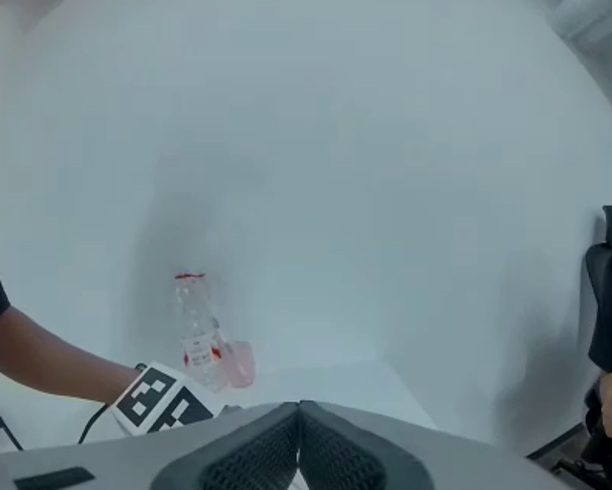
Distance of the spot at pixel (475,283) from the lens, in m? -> 0.563 meters
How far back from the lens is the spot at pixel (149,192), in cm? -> 53.3 centimeters
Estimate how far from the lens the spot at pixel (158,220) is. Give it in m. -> 0.530 meters
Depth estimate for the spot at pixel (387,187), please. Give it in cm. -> 56.1 centimeters
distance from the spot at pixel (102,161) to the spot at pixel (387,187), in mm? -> 772 millimeters
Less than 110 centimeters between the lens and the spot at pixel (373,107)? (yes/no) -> yes
